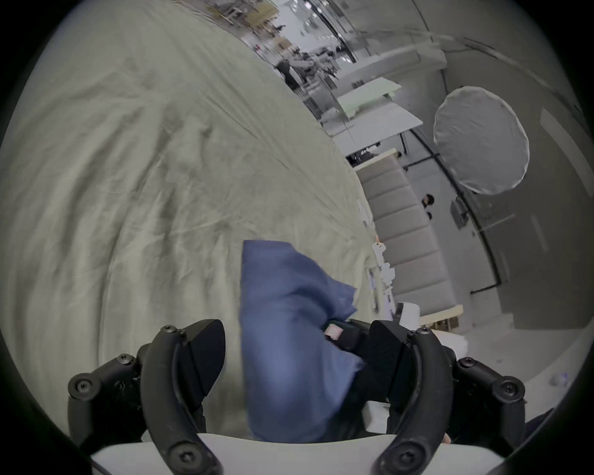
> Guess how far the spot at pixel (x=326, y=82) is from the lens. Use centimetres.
281.5 cm
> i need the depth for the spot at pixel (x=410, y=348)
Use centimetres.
5.7 cm
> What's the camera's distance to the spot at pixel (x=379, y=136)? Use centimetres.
243.6 cm
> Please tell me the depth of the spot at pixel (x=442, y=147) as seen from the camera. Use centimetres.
102.6 cm
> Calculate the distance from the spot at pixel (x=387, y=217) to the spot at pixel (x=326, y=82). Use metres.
3.574 m
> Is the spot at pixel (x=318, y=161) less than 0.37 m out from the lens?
no
